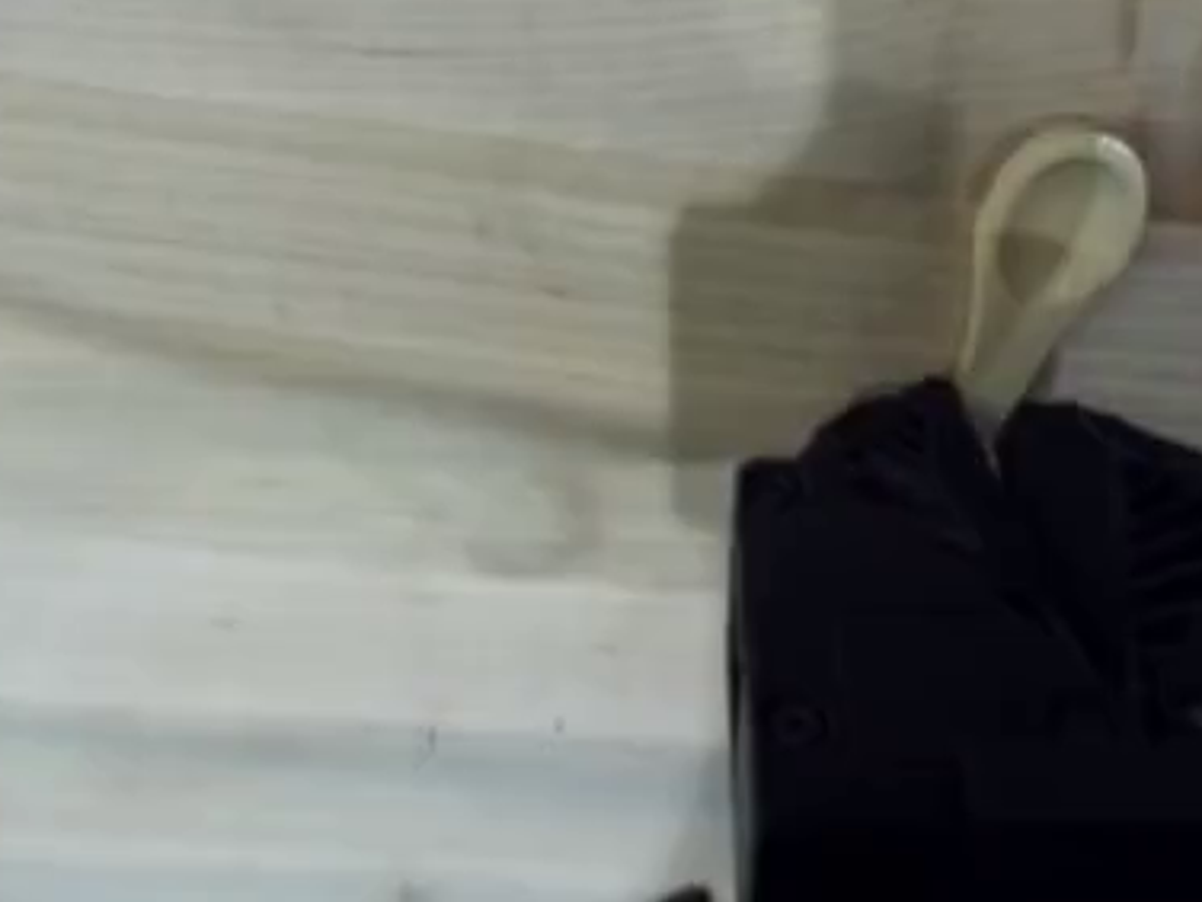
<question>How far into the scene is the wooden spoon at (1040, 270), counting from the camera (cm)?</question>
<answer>It's 20.4 cm away.</answer>
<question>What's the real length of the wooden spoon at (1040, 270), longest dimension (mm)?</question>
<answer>My estimate is 47 mm.</answer>
